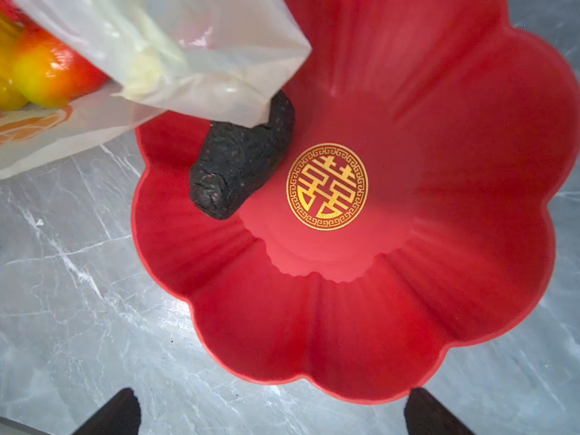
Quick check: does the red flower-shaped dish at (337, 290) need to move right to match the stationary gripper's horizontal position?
no

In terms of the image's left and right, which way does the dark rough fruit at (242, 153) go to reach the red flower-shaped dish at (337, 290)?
right

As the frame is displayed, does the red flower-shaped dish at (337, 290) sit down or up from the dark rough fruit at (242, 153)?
down

